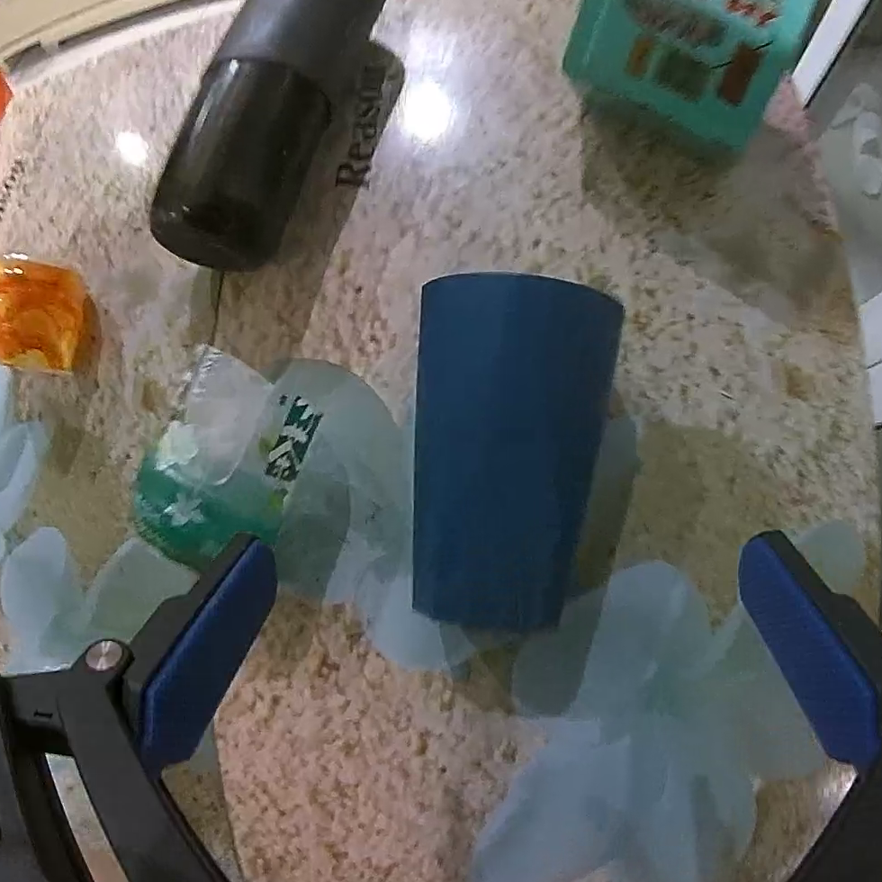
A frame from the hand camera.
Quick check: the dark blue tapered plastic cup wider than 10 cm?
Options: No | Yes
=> No
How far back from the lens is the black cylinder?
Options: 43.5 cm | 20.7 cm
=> 20.7 cm
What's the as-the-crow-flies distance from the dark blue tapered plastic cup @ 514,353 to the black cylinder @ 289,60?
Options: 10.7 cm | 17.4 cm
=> 17.4 cm
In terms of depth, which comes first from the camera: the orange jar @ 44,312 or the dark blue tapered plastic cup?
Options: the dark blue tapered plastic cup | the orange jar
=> the dark blue tapered plastic cup
